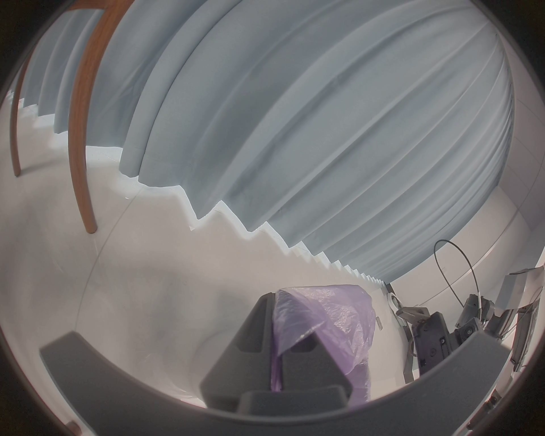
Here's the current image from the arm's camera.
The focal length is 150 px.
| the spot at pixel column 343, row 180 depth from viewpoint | 18 in. |
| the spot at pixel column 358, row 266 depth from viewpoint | 42 in. |
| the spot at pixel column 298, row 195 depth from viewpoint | 21 in. |
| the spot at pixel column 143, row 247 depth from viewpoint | 10 in. |
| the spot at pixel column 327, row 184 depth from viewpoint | 19 in. |
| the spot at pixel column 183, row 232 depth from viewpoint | 14 in. |
